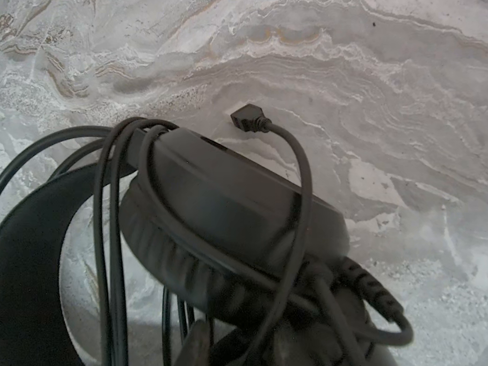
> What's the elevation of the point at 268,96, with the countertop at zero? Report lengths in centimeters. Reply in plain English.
Relative to the countertop, the height of the point at 268,96 is 0.0 centimeters.
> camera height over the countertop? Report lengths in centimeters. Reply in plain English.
The lens's height over the countertop is 19.8 centimeters.
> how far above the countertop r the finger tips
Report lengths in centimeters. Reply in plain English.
The tool tip's height over the countertop is 9.7 centimeters.
